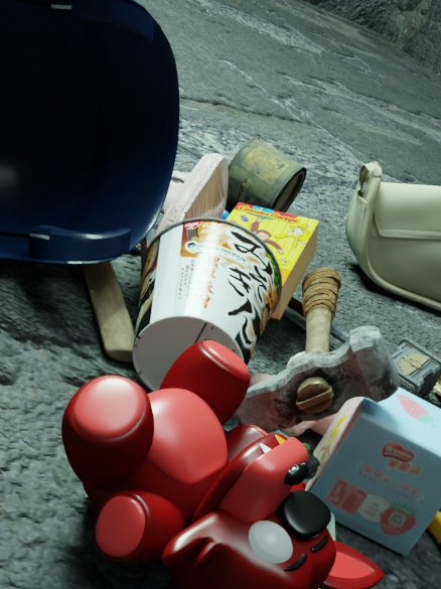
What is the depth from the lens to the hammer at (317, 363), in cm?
79.9
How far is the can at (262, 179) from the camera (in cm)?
115.4
